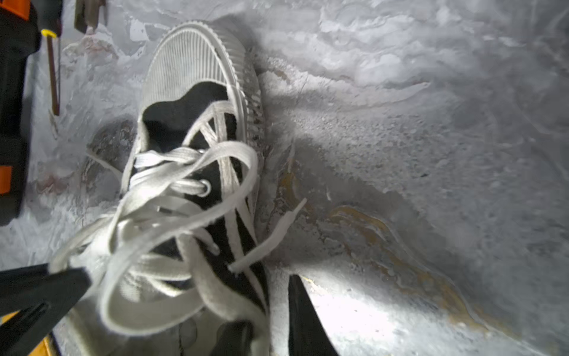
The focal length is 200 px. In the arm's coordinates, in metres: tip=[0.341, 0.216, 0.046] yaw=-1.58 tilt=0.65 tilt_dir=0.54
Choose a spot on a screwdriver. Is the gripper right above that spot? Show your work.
Screwdriver: at (53, 71)
Going straight down, the gripper lands at: (298, 262)
Error right in the image: about -0.330 m
Error up in the image: about 0.188 m
Image right, in the arm's axes = (cos(yaw), sin(yaw)) = (cos(-1.58), sin(-1.58)) = (-0.009, -1.000)
Image up, in the arm's axes = (-sin(yaw), cos(yaw)) = (1.000, -0.009)
Move = error right * image right + error up * image up = -0.330 * (-0.009, -1.000) + 0.188 * (1.000, -0.009) = (0.191, 0.328) m
New position = tip + move = (0.341, 0.216) + (0.191, 0.328) = (0.532, 0.544) m
Length of the move = sqrt(0.191^2 + 0.328^2) = 0.380 m
Lined up (within 0.02 m)? 0.380 >= 0.02, so no
